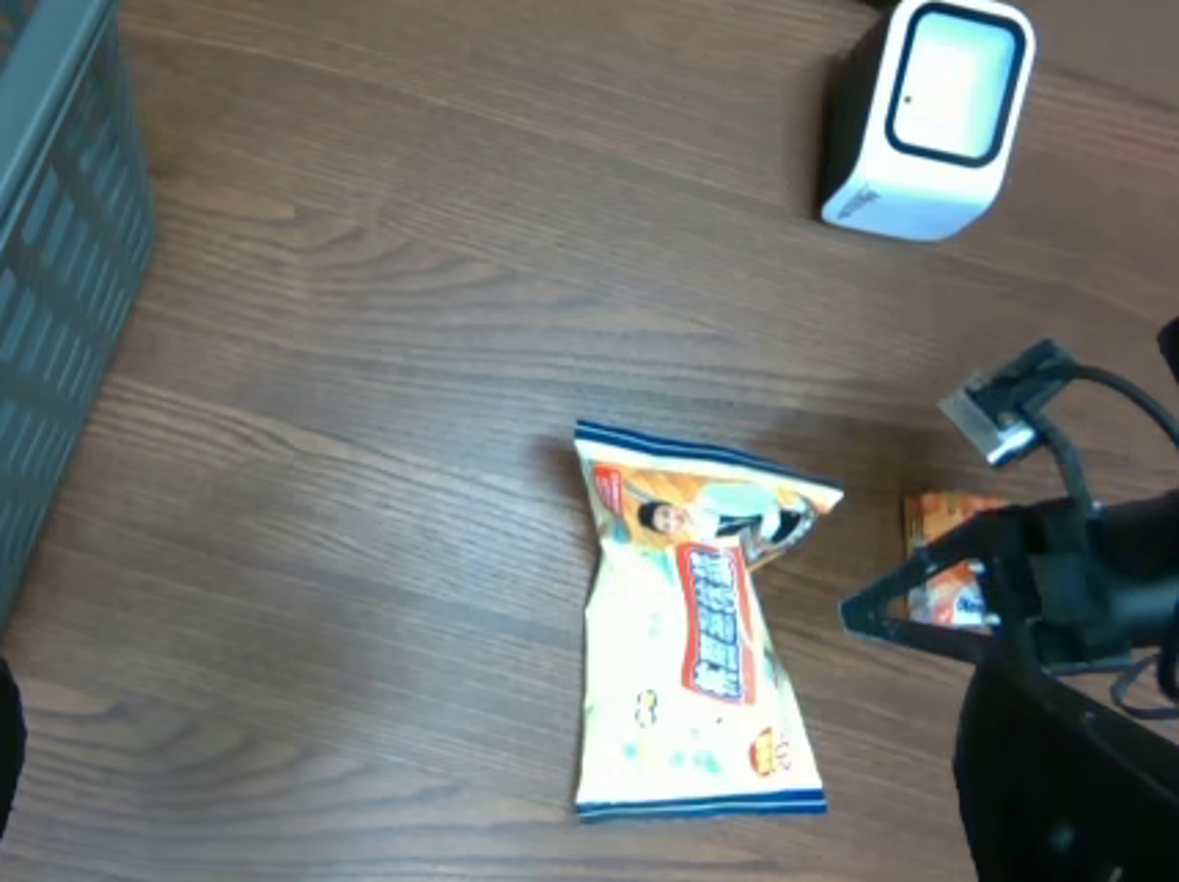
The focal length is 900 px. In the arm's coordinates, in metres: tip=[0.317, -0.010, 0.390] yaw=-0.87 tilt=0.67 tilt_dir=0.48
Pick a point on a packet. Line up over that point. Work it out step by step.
Packet: at (699, 748)
Going straight down, the gripper lands at: (345, 594)
Gap right in the picture ≈ 0.190 m
Gap up in the picture ≈ -0.080 m
Picture right, in the arm's axes = (cos(yaw), sin(yaw)) = (cos(-0.87), sin(-0.87)) = (0.645, -0.764)
Picture up, in the arm's axes = (-sin(yaw), cos(yaw)) = (0.764, 0.645)
Move = gap right · picture right + gap up · picture up = 0.190 · (0.645, -0.764) + (-0.080) · (0.764, 0.645) = (0.061, -0.197) m
Target = tip + move = (0.317, -0.010) + (0.061, -0.197) = (0.378, -0.207) m
Distance to move = √(0.061² + (-0.197)²) = 0.206 m
Lined up to begin with (within 0.02 m)? 0.206 ≥ 0.02, so no
